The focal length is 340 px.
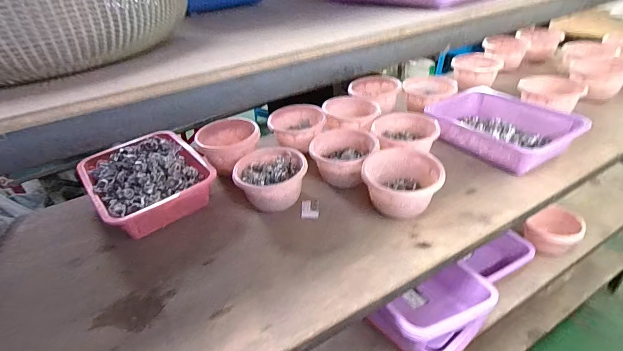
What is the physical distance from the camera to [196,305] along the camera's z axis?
1.751ft

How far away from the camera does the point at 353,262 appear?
22.63 inches

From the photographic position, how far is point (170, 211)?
66.2cm

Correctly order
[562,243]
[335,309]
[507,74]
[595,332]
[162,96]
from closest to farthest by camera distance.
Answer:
[162,96] → [335,309] → [562,243] → [507,74] → [595,332]

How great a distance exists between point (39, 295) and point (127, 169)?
253 mm

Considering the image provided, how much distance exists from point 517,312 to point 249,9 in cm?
126.7

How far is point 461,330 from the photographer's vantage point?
691mm

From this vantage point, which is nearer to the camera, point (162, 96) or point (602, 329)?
point (162, 96)

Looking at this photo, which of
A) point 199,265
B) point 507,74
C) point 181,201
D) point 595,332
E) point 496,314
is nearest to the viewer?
point 199,265

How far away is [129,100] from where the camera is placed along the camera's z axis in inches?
9.55

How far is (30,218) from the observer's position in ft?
2.357

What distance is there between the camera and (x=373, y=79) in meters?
0.995

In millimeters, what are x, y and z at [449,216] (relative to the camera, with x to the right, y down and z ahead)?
(260, 77, 645)

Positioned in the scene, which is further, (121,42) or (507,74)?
(507,74)

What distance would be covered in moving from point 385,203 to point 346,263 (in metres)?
0.127

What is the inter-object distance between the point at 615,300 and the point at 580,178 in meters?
1.033

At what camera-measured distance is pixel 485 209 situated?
2.117 feet

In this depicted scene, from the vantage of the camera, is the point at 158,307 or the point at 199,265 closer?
the point at 158,307

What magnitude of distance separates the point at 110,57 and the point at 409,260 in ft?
1.602

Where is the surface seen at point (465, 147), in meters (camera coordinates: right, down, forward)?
(0.351, -0.064, 0.784)

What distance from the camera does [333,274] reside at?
559mm

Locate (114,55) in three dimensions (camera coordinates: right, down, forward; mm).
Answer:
(-156, -94, 272)
